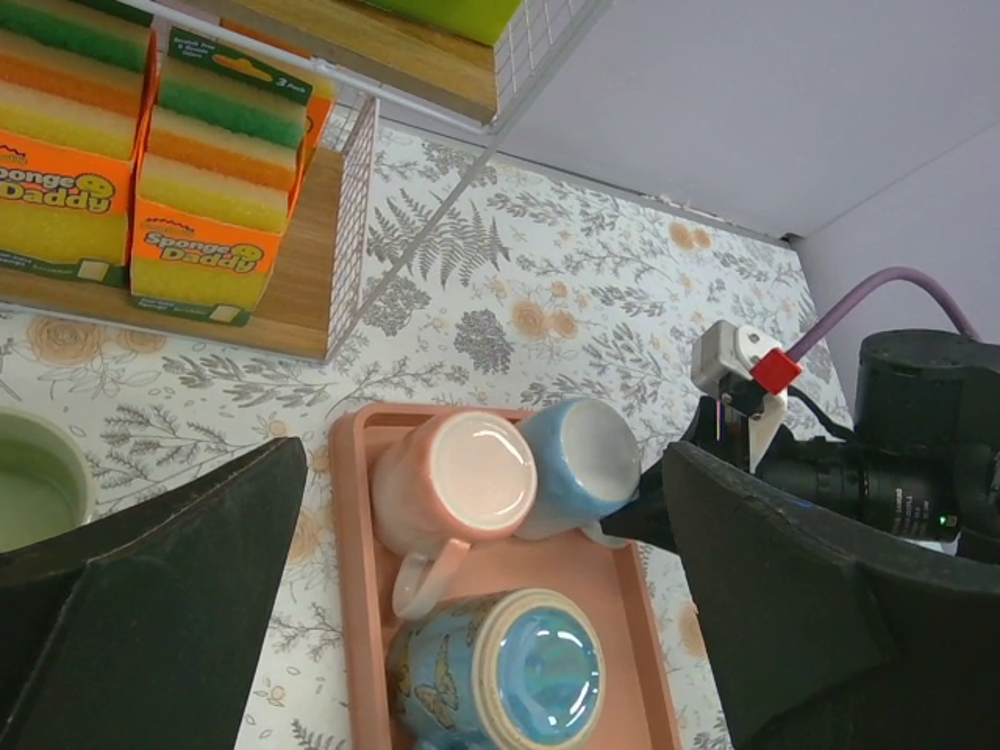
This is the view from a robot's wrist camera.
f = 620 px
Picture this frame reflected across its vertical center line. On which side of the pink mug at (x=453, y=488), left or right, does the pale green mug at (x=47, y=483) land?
right
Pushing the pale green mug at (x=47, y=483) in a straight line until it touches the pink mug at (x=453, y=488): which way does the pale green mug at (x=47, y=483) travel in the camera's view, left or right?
right
